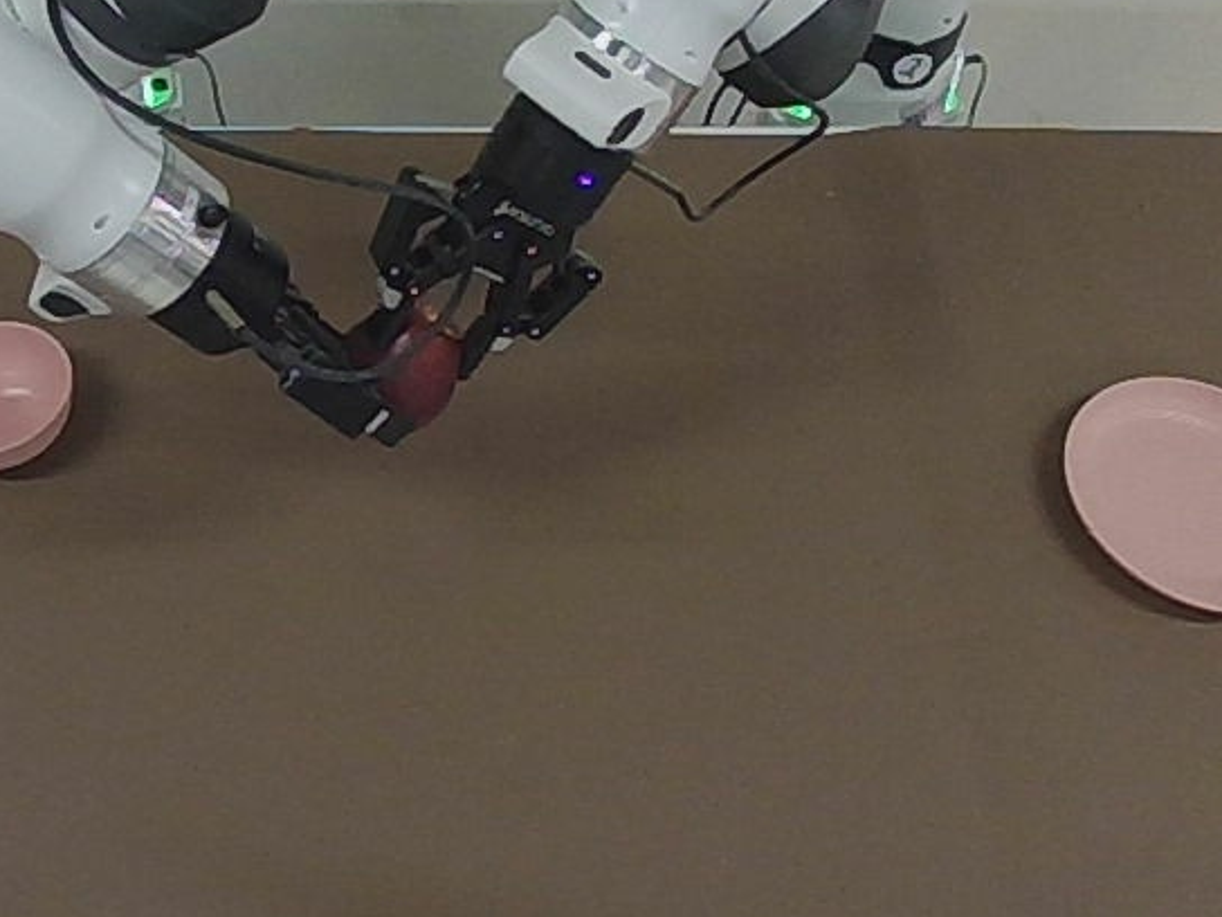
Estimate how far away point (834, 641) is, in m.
0.95
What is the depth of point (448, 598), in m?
0.97
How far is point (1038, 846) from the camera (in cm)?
87.1
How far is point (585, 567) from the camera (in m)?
0.99
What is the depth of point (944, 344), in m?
1.10
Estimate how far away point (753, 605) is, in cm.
96.8
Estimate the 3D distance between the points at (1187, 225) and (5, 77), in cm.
100.5
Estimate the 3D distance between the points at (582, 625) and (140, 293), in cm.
42.3
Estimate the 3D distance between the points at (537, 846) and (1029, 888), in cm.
30.5
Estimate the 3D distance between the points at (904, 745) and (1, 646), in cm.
61.1
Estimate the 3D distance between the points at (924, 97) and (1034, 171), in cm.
17.6
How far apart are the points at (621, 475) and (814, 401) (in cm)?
17.1
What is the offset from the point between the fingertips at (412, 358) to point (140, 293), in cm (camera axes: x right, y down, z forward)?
-13.3, -3.0, -13.0
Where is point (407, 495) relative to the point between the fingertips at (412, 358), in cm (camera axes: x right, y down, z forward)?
-0.9, 9.8, 19.5
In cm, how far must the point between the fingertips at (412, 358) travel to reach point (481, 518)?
22.3
